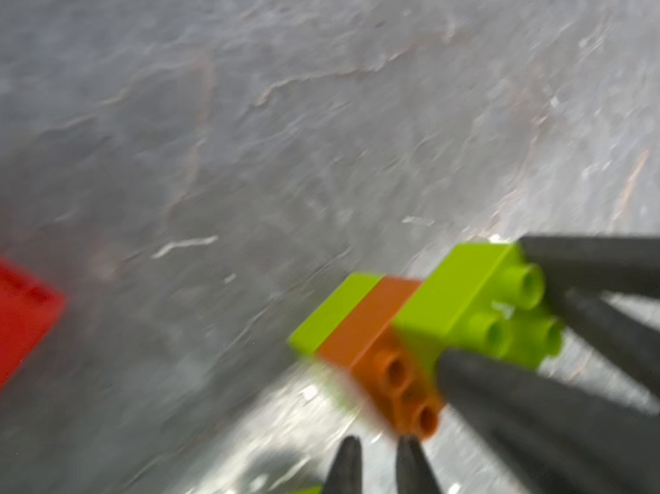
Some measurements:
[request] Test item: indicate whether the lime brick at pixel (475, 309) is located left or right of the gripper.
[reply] Pretty sure it's right.
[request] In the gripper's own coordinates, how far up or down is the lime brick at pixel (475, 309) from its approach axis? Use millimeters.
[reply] Shift 34 mm up.
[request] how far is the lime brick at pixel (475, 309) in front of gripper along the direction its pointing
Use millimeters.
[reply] 10 mm from the fingertips.
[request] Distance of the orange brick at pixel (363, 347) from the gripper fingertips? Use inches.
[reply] My estimate: 1.0 in.
